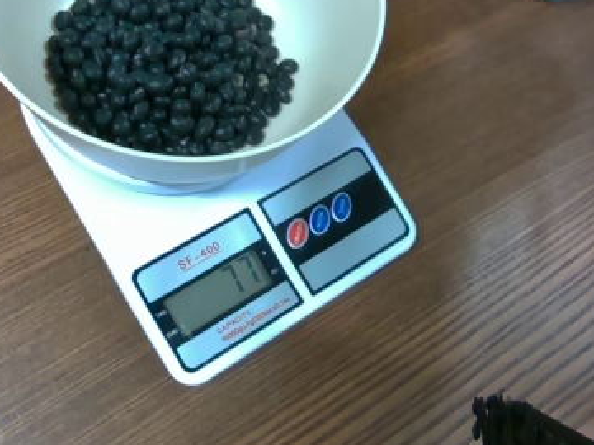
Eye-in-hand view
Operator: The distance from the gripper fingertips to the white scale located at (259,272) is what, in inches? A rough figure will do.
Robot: 7 in
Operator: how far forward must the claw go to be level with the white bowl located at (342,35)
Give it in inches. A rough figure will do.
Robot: 7 in
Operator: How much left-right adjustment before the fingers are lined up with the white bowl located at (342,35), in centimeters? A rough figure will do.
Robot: right 4 cm
